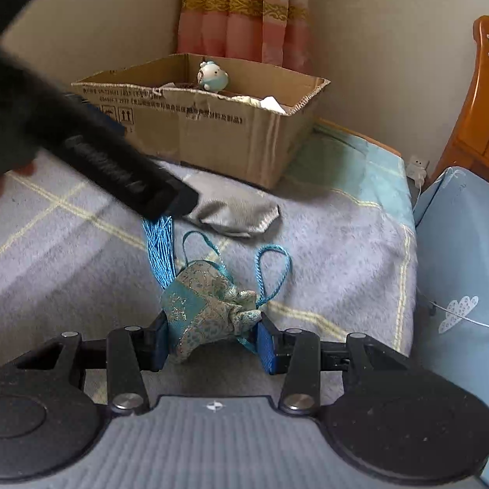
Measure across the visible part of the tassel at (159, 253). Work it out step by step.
Physical size ≈ 1.9 cm
Edge pixels: (148, 256), (174, 251)
Apparent size = √((174 − 148)² + (256 − 251)²) = 26 px
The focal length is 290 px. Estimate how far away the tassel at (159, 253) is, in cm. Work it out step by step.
Distance from the camera = focal length × physical size ÷ apparent size = 290 × 1.9 ÷ 26 = 21.2 cm
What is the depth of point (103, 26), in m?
0.429
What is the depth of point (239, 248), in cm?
21.2
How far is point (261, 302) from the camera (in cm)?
17.8
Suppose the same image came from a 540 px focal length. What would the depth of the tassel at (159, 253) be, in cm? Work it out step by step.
Distance from the camera = focal length × physical size ÷ apparent size = 540 × 1.9 ÷ 26 = 39.5 cm
